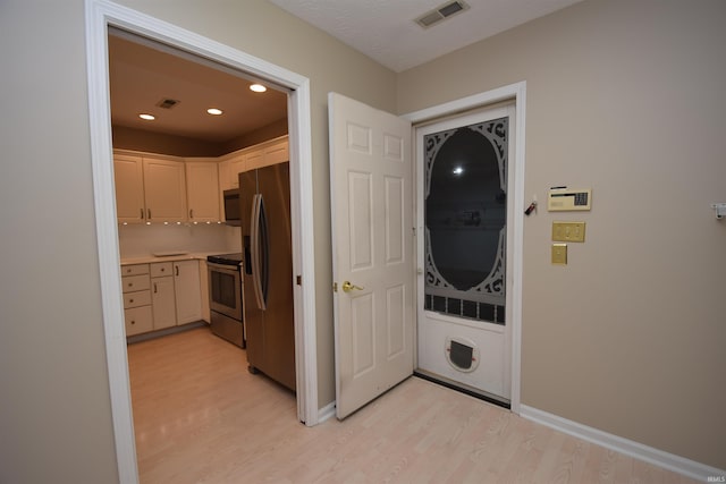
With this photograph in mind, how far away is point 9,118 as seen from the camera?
3.63ft

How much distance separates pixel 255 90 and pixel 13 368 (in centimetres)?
254

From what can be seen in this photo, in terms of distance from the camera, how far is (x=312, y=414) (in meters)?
2.13

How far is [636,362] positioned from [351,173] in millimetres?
2016

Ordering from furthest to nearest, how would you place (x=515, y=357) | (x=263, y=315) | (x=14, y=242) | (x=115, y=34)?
(x=263, y=315), (x=515, y=357), (x=115, y=34), (x=14, y=242)

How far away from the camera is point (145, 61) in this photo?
2.33m

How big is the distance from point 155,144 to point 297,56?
322 cm

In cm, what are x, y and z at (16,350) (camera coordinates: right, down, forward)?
(-124, 39, 114)

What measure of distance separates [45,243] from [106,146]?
426mm

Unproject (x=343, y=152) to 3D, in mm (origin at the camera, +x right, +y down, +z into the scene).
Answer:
(-130, -585, 2068)

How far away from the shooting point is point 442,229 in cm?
265

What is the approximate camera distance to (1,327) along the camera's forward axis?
1.11 metres

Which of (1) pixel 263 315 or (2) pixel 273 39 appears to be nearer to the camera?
(2) pixel 273 39

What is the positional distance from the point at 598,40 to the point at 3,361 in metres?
3.11

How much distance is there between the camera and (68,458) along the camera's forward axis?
1236 mm

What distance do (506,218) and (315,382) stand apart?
1.77m

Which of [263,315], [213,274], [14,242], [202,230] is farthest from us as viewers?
[202,230]

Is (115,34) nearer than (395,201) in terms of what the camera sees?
Yes

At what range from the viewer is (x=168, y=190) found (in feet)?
13.6

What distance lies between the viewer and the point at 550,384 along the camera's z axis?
2.07m

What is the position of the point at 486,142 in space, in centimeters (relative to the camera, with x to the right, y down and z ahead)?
(92, -75, 237)

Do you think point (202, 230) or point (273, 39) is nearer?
point (273, 39)

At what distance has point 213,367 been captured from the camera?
3076mm
